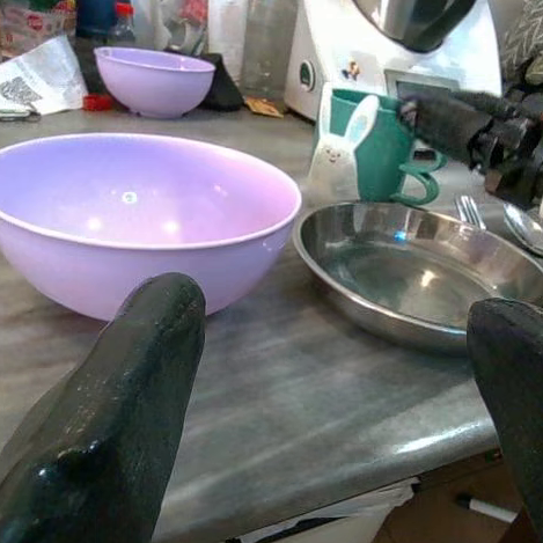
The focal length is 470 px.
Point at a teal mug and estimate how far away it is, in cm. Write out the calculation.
Position in the image: (362, 151)
Opposite edges: (372, 200), (388, 97)
Size in the image = √((388 - 372)² + (200 - 97)²) = 104 px
True size ≈ 7.2 cm
Distance from the camera = focal length × true size / size in the image = 470 × 7.2 / 104 = 32.5 cm
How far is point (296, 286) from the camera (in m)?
0.277
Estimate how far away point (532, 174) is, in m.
0.251
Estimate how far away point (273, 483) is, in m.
0.169
